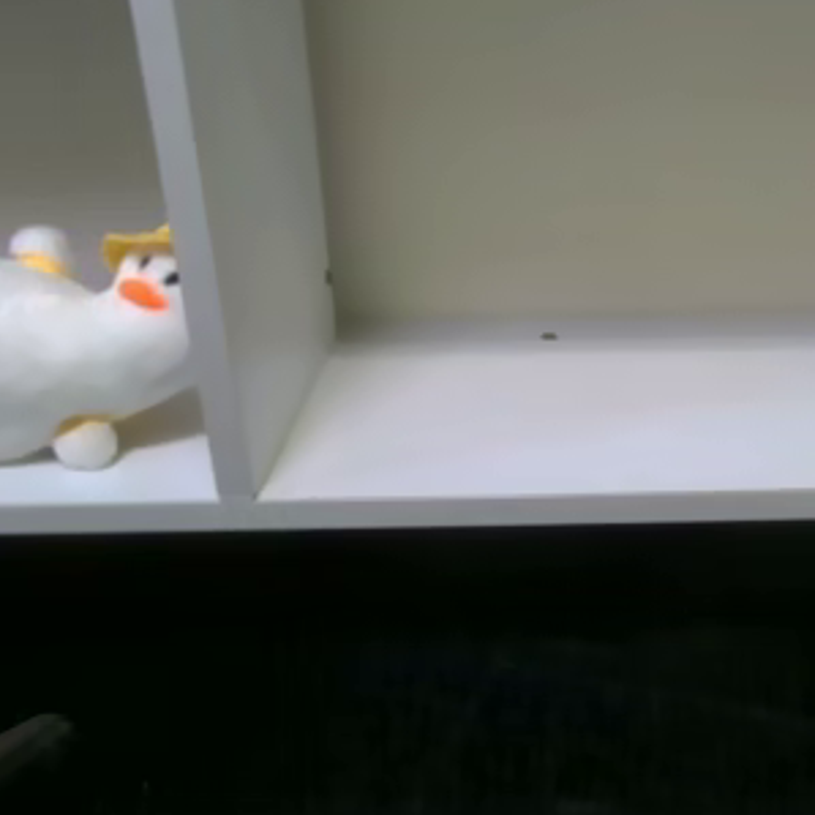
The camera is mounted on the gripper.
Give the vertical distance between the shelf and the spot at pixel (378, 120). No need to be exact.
99 millimetres

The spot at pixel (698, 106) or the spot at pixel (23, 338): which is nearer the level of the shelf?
The spot at pixel (23, 338)

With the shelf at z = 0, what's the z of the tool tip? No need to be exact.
89 millimetres

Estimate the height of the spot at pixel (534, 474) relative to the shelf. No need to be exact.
0 millimetres

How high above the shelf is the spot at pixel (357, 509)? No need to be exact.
0 millimetres

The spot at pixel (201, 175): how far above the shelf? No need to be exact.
110 millimetres

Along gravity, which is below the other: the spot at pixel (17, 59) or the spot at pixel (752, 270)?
The spot at pixel (752, 270)

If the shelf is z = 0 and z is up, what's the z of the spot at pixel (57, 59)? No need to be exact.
131 millimetres

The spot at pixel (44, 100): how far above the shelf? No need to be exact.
114 millimetres

